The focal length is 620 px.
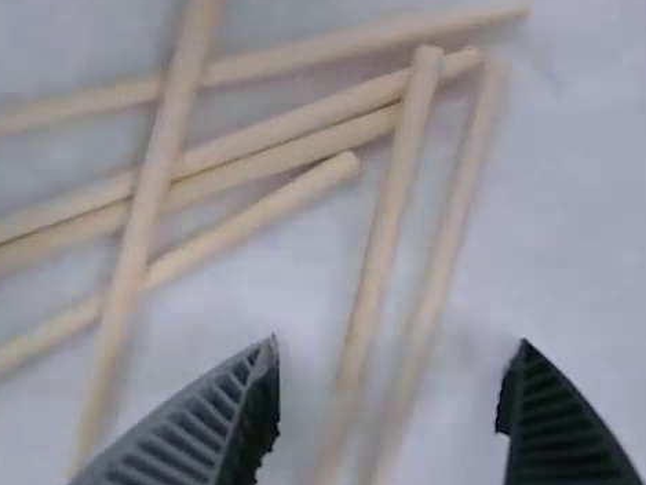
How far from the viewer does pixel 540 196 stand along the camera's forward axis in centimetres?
13.4

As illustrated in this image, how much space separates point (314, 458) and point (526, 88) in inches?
3.89

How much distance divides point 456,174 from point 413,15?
3.4 cm

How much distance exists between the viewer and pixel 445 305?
14.2cm

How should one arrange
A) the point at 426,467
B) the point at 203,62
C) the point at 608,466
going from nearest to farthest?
the point at 608,466, the point at 203,62, the point at 426,467

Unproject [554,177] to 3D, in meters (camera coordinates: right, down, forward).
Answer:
(0.049, -0.014, 0.133)

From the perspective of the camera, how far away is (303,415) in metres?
0.15

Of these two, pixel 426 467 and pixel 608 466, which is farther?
pixel 426 467

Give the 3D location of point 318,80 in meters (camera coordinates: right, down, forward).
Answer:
(-0.001, -0.034, 0.131)

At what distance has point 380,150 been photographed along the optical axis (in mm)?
133

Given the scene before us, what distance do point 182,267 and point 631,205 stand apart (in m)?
0.10

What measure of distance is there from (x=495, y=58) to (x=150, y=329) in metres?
0.10

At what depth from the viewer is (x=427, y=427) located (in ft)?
0.49

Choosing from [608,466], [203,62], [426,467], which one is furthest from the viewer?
[426,467]

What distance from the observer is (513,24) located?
12.6 centimetres

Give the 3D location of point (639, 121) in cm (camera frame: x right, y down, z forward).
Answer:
(6.5, -2.5, 12.9)

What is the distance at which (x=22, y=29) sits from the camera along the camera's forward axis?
132 millimetres

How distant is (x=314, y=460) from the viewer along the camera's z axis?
0.15 meters

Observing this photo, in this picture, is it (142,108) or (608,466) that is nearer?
(608,466)

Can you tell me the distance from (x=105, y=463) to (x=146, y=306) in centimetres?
5.8

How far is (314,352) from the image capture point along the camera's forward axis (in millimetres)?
147

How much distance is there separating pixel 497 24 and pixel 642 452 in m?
0.10

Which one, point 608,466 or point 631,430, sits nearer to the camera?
point 608,466
